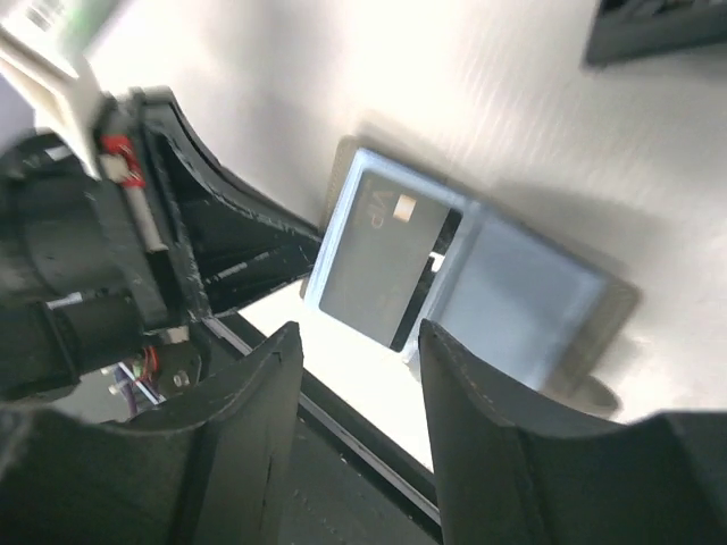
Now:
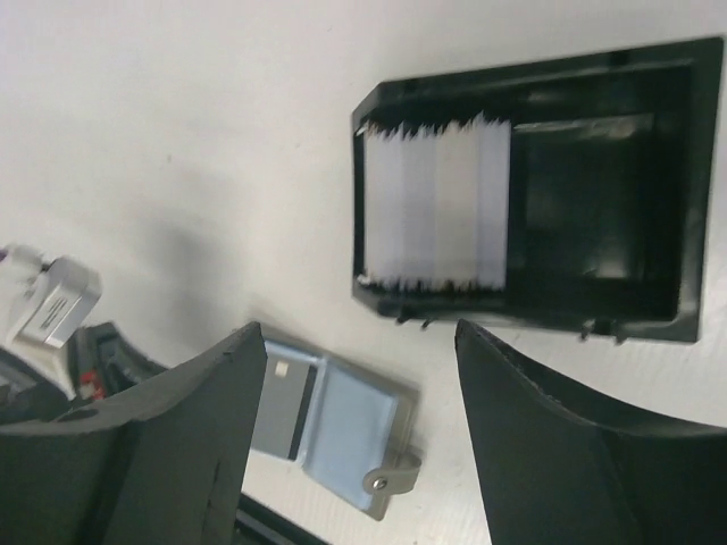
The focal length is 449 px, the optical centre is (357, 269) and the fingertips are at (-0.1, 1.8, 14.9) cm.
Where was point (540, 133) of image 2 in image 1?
out of view
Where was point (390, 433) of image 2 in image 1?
[575, 337]
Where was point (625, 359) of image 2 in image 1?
out of view
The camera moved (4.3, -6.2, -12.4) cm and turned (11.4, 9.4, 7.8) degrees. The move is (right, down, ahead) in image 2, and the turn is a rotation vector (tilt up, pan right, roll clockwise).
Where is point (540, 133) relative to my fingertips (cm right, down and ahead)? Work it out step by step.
In image 1: out of view, so can't triangulate
Depth by eye ≈ 23.2 cm
Right of the camera = (x - centre x) · depth / focal length = (540 - 357) · 23.2 / 449 = 9.5 cm
Down from the camera = (y - centre y) · depth / focal length = (133 - 269) · 23.2 / 449 = -7.0 cm
Offset = (right, down, depth) - fingertips = (9.5, -7.0, 23.2) - (-0.1, 1.8, 14.9) = (9.6, -8.8, 8.3) cm
Between the fingers? no
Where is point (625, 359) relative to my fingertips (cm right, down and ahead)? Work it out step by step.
In image 1: out of view, so can't triangulate
Depth by eye ≈ 25.4 cm
Right of the camera ≈ 15.5 cm
Down from the camera ≈ 5.2 cm
Offset = (right, down, depth) - fingertips = (15.5, 5.2, 25.4) - (-0.1, 1.8, 14.9) = (15.6, 3.4, 10.5) cm
Between the fingers? no
